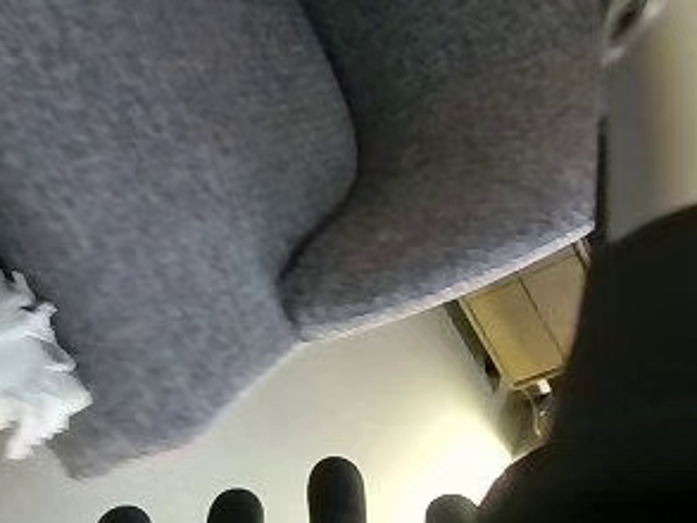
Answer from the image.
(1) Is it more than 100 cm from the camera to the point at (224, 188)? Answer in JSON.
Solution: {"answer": false}
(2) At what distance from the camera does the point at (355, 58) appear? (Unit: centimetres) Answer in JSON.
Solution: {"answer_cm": 94.1}
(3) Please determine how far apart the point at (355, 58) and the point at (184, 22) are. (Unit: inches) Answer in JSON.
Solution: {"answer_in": 12.5}
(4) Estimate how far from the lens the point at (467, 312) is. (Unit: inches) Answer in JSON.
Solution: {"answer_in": 77.3}
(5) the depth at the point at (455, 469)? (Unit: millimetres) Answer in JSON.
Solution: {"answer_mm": 1664}
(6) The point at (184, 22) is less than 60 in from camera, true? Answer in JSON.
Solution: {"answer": true}
